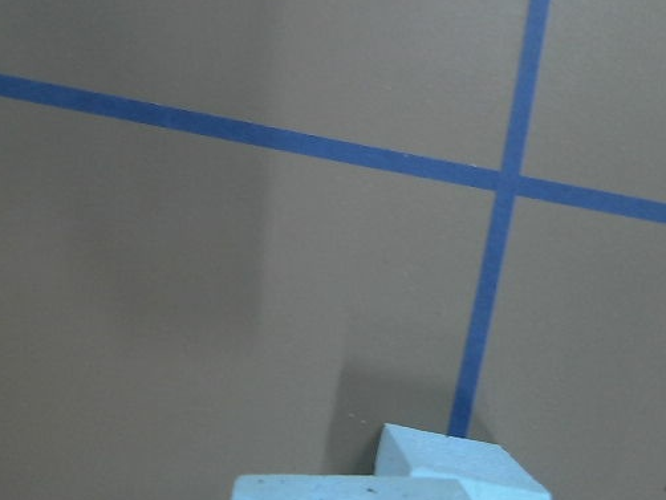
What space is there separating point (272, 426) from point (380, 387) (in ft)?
0.180

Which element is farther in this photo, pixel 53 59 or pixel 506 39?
pixel 506 39

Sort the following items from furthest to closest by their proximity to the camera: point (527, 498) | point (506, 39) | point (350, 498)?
point (506, 39)
point (527, 498)
point (350, 498)

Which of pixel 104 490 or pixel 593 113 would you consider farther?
pixel 593 113

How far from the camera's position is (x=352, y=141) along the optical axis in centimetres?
29.4

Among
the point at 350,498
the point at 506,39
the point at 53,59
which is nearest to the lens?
the point at 350,498

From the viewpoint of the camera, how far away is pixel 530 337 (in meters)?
0.307

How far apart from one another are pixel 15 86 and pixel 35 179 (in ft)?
0.142

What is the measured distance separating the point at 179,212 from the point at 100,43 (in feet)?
0.282

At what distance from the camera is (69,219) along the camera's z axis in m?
0.281

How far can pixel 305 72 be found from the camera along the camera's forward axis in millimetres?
290

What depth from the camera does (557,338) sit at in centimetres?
30.8

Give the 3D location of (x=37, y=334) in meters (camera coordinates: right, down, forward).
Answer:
(-0.137, 0.040, 0.280)

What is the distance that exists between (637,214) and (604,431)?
0.359ft

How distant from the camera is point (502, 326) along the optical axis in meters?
0.305

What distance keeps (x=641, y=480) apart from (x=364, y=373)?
15.2 centimetres

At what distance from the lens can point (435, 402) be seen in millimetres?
303

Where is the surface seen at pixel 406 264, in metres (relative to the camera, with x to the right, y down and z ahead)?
(0.035, 0.007, 0.299)

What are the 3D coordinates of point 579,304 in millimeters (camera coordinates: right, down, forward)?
(121, 27, 309)

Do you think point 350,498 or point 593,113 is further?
point 593,113

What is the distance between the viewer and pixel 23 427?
11.06 inches

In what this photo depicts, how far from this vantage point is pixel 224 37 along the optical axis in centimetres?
28.6

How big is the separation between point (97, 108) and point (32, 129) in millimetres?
31
